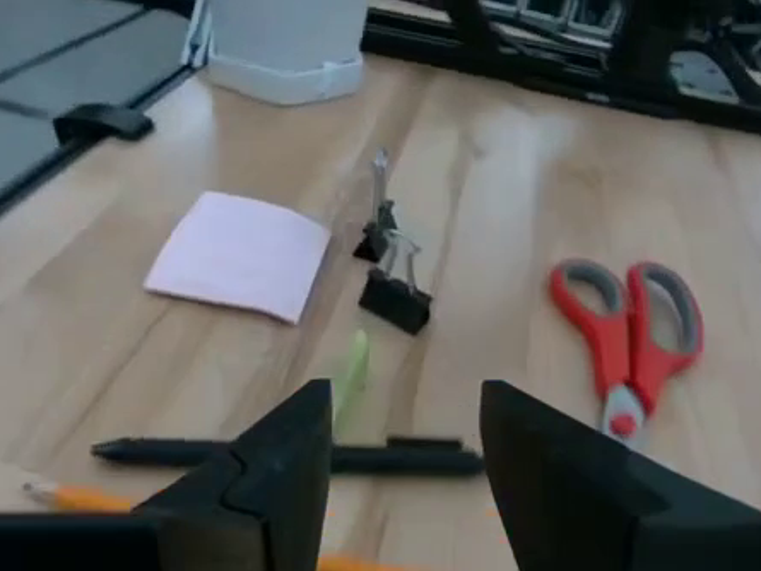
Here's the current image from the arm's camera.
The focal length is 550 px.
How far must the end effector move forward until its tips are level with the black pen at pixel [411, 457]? Close to 74 mm.
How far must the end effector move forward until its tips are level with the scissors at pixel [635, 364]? Close to 129 mm.
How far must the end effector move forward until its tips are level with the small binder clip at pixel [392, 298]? Close to 147 mm.
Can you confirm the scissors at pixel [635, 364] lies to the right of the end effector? Yes
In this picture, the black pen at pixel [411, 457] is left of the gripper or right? Right.
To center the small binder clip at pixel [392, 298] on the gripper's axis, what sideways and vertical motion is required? It's 8 mm right and 31 mm down in the gripper's frame.
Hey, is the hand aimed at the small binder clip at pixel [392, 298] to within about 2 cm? No
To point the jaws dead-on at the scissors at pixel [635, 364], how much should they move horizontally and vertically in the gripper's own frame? To line the gripper up with the scissors at pixel [635, 364] in its own frame, it should move 118 mm right and 56 mm down.
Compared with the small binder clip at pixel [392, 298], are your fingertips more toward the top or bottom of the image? The fingertips are nearer the bottom of the image than the small binder clip at pixel [392, 298].
